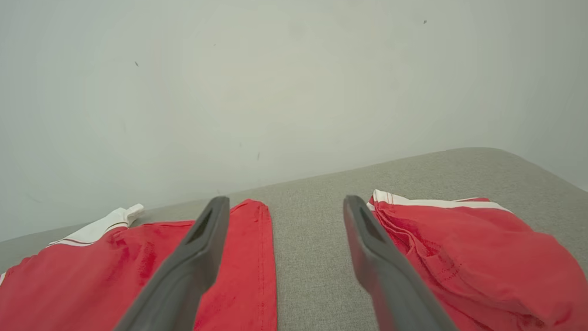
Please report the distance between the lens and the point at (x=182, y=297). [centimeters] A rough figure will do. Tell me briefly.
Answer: The point at (x=182, y=297) lies at roughly 7 centimeters from the camera.
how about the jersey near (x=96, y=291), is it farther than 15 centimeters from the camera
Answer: Yes
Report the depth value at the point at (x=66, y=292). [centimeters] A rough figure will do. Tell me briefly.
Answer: The estimated depth of the point at (x=66, y=292) from the camera is 29 centimeters.
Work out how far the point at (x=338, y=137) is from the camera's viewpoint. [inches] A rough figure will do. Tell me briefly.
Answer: From the lens, the point at (x=338, y=137) is about 24 inches away.
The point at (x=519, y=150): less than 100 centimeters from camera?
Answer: Yes
